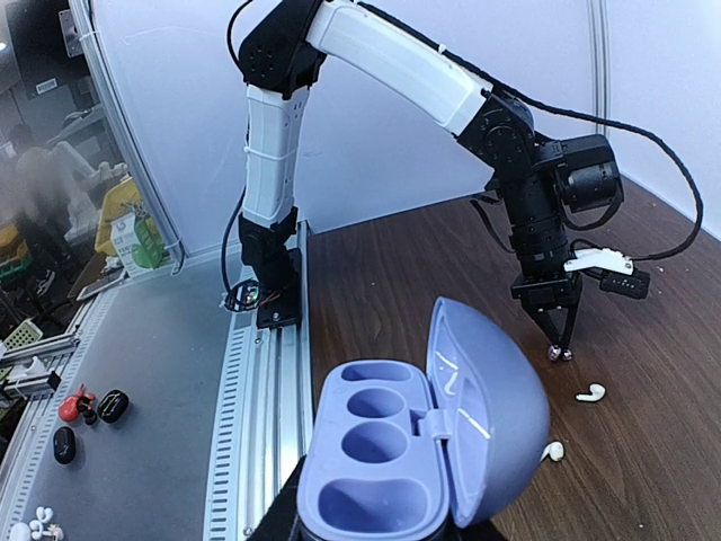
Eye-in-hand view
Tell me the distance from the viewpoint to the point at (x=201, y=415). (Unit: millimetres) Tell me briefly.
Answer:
Somewhere near 435 mm.
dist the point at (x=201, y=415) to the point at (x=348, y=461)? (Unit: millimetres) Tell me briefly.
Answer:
Close to 451 mm.
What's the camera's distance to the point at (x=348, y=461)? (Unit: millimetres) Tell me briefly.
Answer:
Roughly 65 mm from the viewpoint.
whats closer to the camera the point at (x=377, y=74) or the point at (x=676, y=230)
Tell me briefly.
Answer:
Going with the point at (x=377, y=74).
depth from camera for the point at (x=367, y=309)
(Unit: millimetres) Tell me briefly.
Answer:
Approximately 541 mm.
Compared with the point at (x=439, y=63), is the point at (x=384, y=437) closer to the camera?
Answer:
Yep
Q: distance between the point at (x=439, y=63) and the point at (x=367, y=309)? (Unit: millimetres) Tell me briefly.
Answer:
344 mm
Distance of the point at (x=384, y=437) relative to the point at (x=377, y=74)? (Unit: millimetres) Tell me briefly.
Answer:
~332 mm
